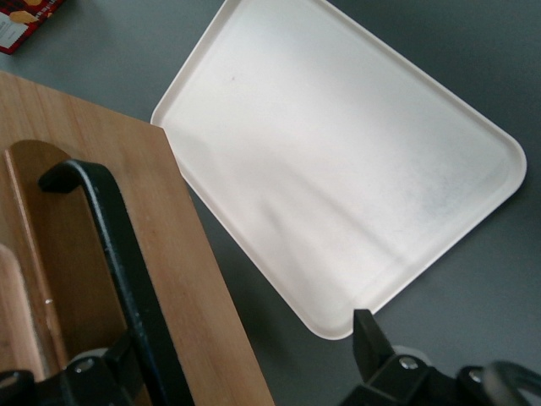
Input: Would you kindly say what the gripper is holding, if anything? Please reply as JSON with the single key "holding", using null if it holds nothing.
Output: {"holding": null}
Input: What distance is the spot at (114,255) from the camera at, in inches?
Output: Roughly 4.9 inches.
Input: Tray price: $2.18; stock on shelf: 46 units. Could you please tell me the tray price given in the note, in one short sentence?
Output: The tray price is $2.18.
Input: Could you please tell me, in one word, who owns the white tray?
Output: Unknown
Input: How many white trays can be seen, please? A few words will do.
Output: One white tray
